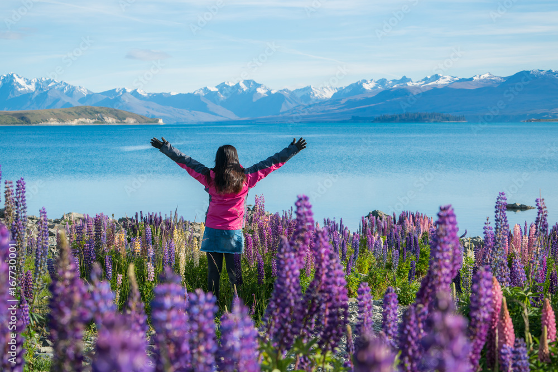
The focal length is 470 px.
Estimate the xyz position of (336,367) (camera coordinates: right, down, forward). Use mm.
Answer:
(422, 1326, 3418)

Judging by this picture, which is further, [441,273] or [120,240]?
[120,240]

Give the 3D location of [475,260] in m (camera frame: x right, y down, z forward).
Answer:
(3.50, 1.34, 8.35)

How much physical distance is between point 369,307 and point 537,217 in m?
5.82

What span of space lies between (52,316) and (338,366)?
81.6 inches

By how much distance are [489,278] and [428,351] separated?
874 mm

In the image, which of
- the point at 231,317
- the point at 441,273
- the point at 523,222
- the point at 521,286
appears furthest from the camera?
the point at 523,222

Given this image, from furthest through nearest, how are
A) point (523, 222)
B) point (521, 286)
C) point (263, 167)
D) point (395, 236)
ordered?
point (523, 222) → point (395, 236) → point (263, 167) → point (521, 286)

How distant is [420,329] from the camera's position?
2939mm

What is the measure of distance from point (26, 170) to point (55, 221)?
119 ft

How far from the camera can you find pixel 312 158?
196 feet

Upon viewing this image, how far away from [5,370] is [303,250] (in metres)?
2.01

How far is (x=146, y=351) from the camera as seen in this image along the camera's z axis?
5.93 m

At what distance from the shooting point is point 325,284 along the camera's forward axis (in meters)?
3.36

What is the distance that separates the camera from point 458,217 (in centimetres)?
2216

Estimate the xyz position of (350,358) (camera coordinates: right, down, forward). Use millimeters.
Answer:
(529, 1282, 3477)

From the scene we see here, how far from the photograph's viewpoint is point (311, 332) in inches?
136

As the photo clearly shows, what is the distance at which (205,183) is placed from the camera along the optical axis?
7.93m

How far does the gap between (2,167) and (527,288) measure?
2168 inches

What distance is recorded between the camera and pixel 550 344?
13.5ft

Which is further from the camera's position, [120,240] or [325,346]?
[120,240]

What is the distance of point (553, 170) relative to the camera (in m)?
42.1
